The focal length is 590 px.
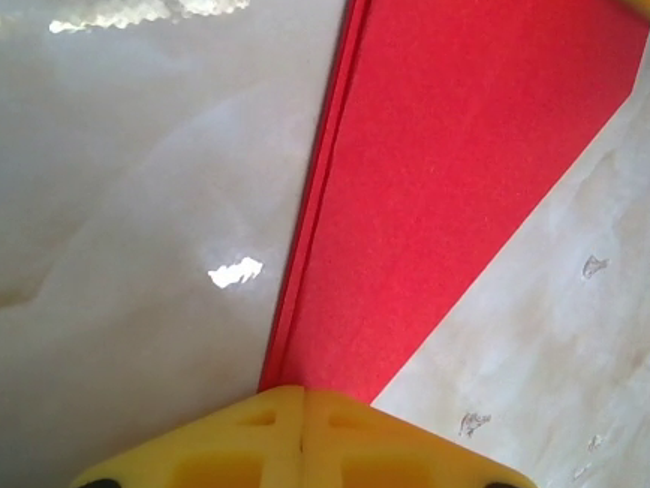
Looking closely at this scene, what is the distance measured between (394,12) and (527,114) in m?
0.04

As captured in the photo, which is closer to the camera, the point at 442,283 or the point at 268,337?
the point at 268,337

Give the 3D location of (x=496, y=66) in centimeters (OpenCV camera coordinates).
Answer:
(3.1, -3.2, 10.4)

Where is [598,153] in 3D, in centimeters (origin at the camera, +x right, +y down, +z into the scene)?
(6.5, -2.2, 14.1)

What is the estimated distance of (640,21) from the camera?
13.5cm

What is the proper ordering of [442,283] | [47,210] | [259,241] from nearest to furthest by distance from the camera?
[47,210]
[259,241]
[442,283]

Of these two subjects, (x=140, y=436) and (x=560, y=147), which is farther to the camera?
(x=560, y=147)

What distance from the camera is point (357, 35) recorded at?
8.2cm

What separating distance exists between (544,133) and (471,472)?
0.08 metres

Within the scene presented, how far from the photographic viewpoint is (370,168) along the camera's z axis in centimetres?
9.1

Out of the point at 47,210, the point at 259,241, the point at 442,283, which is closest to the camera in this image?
the point at 47,210

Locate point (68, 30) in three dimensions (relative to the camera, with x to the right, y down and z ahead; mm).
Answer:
(-26, -22, 58)

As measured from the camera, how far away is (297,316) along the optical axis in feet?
0.30

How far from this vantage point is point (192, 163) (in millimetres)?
72

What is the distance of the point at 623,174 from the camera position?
15.3 centimetres

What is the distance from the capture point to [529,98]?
11.4 cm

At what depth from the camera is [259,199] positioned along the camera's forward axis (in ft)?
0.26

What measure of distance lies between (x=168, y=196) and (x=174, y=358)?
23 mm

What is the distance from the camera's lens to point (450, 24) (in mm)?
93

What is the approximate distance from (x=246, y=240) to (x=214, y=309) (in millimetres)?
10

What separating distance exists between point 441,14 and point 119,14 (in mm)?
51

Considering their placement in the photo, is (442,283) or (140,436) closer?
(140,436)

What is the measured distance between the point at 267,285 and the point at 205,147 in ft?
0.08
